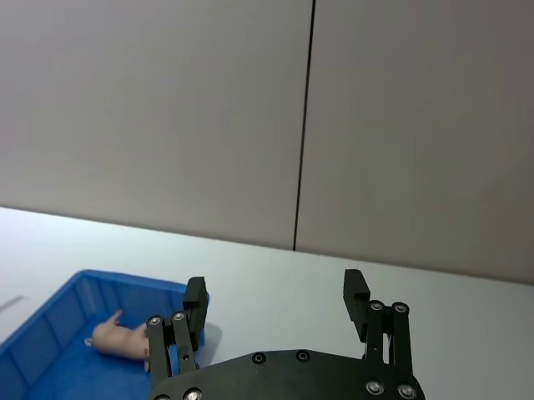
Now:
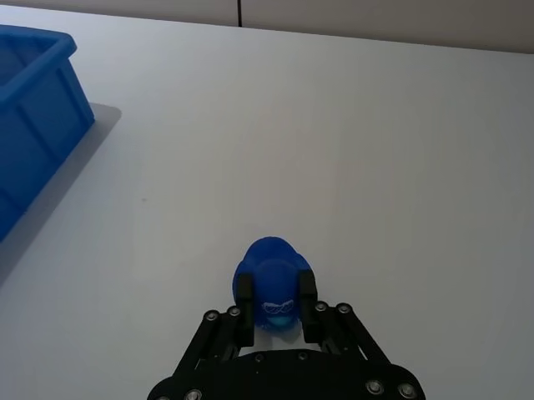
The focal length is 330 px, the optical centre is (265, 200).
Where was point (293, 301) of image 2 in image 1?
out of view
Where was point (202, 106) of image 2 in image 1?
[279, 327]
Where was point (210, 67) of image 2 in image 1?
[281, 290]
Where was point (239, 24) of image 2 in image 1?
[294, 248]
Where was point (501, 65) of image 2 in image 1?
[495, 295]
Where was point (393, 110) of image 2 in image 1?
[419, 337]
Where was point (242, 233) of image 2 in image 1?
out of view
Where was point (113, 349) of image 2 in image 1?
out of view
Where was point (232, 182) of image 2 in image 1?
out of view
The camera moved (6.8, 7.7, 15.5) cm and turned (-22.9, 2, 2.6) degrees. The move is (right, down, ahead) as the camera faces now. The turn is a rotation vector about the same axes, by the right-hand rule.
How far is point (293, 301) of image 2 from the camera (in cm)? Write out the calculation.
In image 1: out of view, so can't triangulate
Estimated depth: about 16.4 cm
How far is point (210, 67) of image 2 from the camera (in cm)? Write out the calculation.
In image 1: (281, 290)
Lens distortion: small
Corrected for the turn = (281, 290) rotated by (22.9, -2, -2.6) degrees = (270, 155)
Parallax in y = 155 - 67 = 88 px
Pixels from centre = 155 - 200 = -45 px
Depth = (focal length * move down - pixels from centre * move ahead) / parallax = (330 * 7.7 - (-45) * 15.5) / 88 = (2541 - (-697.5)) / 88 = 3238.5 / 88 = 36.8 cm
